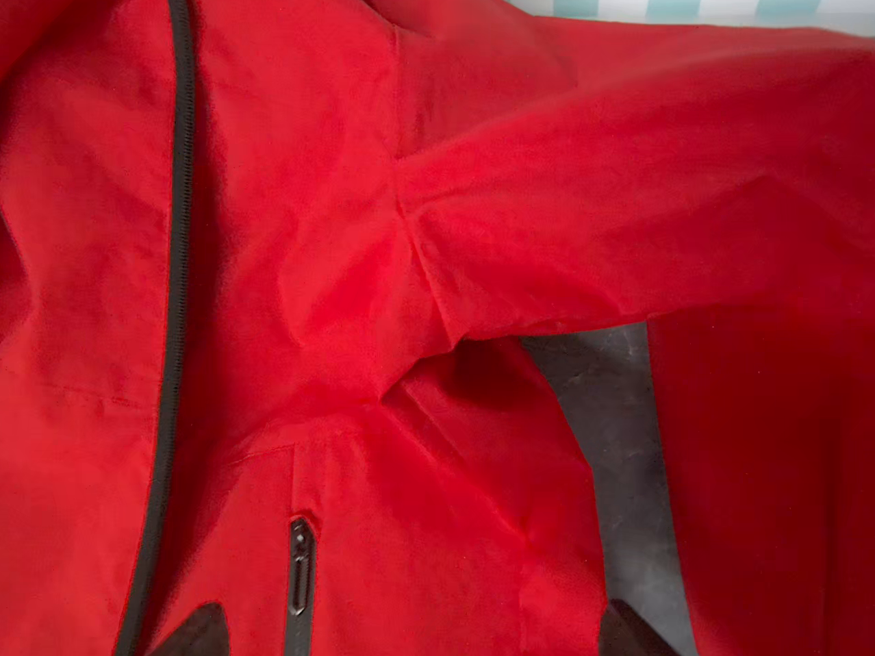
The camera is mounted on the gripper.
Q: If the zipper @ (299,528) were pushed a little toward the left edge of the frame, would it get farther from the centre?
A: yes
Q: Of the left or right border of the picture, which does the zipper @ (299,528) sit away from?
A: right
